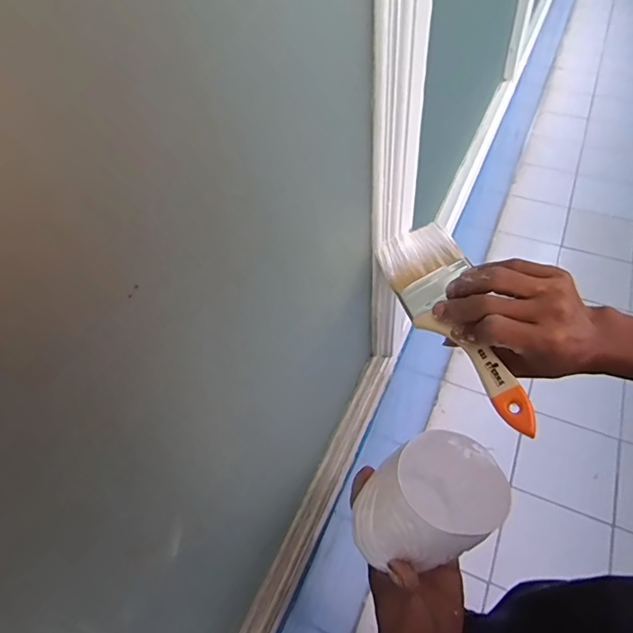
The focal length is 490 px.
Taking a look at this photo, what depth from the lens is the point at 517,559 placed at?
1.493 meters

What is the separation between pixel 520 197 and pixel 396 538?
2634 mm

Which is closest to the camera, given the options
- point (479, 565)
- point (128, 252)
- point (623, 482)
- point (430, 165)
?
point (128, 252)

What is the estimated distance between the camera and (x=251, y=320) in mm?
645

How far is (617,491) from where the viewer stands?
1.621m

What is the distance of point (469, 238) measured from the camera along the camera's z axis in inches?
95.63

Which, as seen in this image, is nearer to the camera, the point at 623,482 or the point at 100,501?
the point at 100,501

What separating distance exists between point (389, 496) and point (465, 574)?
53.08 inches

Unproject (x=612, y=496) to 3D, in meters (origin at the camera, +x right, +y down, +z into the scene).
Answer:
(0.977, 0.595, 1.606)

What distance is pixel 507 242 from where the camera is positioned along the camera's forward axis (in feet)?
7.934

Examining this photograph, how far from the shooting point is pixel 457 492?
1.353 feet

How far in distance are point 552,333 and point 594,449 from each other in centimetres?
162.3

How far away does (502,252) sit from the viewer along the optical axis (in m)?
2.374

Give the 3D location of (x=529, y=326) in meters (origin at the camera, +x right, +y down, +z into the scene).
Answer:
(0.161, 0.007, 0.368)

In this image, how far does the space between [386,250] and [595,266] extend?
2.252 metres

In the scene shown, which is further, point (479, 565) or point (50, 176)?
point (479, 565)

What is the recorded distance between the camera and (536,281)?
38.4 centimetres

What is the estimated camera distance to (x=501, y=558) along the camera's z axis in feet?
4.889

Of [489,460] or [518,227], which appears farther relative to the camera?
[518,227]

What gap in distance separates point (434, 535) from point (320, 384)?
332mm

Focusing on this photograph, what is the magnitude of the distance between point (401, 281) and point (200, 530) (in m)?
0.391

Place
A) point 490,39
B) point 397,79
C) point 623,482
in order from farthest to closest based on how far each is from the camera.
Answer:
point 623,482
point 490,39
point 397,79

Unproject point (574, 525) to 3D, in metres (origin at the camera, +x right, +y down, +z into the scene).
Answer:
(0.823, 0.665, 1.551)
